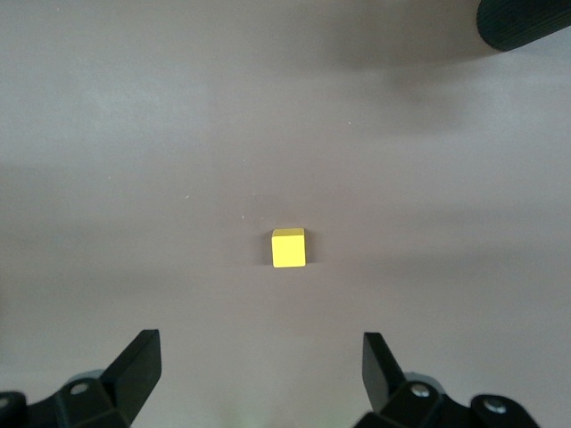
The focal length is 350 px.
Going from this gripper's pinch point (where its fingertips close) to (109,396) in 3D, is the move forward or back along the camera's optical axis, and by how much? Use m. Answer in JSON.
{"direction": "back", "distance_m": 0.051}

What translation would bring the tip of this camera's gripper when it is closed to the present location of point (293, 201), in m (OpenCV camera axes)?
(0.019, -0.083, 0.395)

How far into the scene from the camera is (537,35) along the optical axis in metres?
0.437

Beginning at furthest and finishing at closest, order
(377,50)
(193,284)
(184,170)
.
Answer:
(193,284) → (184,170) → (377,50)

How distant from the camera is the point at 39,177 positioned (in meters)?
0.562

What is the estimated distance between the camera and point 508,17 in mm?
428

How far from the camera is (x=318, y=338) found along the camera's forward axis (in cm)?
60.6

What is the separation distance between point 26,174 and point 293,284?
18.83 inches

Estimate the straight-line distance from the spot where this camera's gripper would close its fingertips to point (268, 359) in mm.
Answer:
496

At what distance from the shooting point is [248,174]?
55.2 cm

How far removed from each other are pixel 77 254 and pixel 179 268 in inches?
7.04

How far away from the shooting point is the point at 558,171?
0.537 m

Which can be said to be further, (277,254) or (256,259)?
(256,259)

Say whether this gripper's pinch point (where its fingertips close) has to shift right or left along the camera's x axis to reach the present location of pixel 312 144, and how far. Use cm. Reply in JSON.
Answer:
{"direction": "right", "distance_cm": 5.0}

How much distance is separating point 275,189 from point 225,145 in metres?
0.105

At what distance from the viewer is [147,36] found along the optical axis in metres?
0.515

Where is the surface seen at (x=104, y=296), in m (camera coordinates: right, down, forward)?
(-0.321, 0.142, 0.601)

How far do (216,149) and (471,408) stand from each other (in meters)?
0.504

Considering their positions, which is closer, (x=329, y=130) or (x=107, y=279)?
(x=329, y=130)

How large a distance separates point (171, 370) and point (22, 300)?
291 millimetres

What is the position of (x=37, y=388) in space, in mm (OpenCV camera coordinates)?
(-468, 324, 641)

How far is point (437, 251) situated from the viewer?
22.37 inches

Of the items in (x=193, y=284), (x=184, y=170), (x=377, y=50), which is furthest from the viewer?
(x=193, y=284)

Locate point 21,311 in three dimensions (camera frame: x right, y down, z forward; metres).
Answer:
(-0.475, 0.172, 0.611)

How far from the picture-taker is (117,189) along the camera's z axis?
563 mm

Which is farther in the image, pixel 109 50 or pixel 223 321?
pixel 223 321

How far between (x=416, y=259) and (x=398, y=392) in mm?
499
